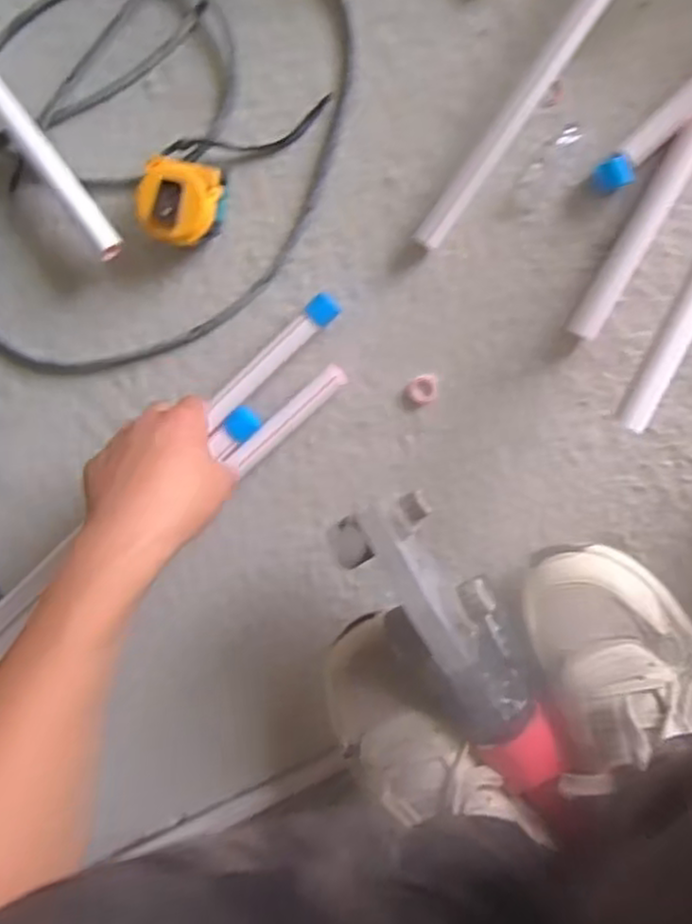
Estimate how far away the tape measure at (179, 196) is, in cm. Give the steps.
Opposite edges: (179, 157), (179, 248)
Actual size: about 7.2 cm
Apparent size = 248 - 157 = 91 px
Focal length: about 710 px
Depth = focal length * actual size / apparent size = 710 * 7.2 / 91 = 56.2 cm
